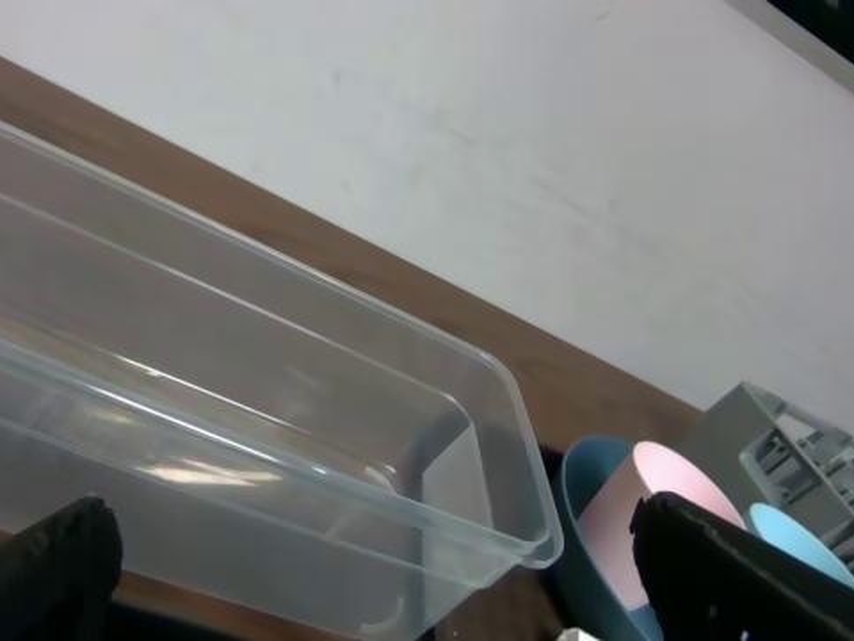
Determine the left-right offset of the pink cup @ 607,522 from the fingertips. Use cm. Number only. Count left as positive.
-13.5

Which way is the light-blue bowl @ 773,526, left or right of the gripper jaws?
right

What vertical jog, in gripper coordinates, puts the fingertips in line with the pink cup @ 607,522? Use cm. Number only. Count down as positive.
17.7

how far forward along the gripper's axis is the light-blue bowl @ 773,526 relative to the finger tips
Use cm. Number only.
20.1

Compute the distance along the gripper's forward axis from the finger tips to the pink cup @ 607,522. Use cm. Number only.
17.6

